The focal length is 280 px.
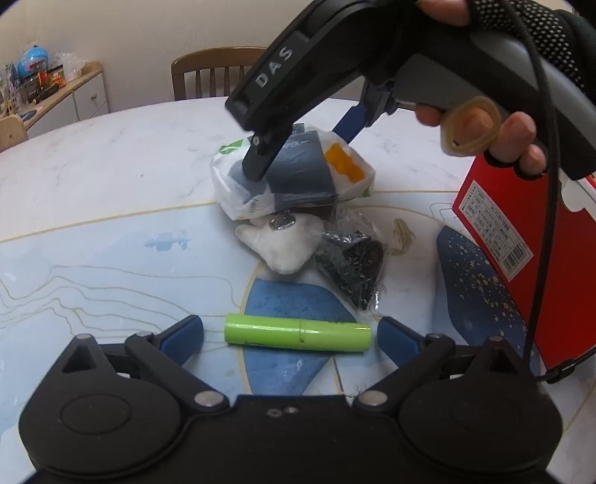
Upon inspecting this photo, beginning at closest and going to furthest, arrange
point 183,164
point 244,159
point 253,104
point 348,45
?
1. point 348,45
2. point 253,104
3. point 244,159
4. point 183,164

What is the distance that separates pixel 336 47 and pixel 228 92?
3.246ft

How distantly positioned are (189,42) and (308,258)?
3.446 feet

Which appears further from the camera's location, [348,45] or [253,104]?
[253,104]

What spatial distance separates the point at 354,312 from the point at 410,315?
0.134 ft

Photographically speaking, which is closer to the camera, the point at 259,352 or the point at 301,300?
the point at 259,352

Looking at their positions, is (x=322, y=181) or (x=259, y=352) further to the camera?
(x=322, y=181)

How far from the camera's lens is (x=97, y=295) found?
0.157 meters

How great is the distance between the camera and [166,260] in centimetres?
18.4

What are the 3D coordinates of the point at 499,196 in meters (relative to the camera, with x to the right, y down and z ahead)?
(0.187, -0.052, 0.196)

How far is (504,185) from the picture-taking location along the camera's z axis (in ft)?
0.617

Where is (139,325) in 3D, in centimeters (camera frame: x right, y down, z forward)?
(-9.5, 4.4, 14.9)

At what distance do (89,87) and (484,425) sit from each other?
110.0 cm

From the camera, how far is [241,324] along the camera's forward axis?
0.472 ft

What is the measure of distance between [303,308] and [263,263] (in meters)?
0.043

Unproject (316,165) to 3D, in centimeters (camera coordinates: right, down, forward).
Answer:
(1.6, -6.2, 18.6)

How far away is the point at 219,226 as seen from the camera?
21.1 centimetres

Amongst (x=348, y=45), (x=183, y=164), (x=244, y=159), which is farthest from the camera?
(x=183, y=164)

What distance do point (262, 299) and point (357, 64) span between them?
14.4cm

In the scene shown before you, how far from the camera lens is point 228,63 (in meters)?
0.786

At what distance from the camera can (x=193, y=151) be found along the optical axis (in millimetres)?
286

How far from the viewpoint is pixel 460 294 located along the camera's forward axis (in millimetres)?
188

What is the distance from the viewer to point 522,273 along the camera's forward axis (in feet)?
0.583
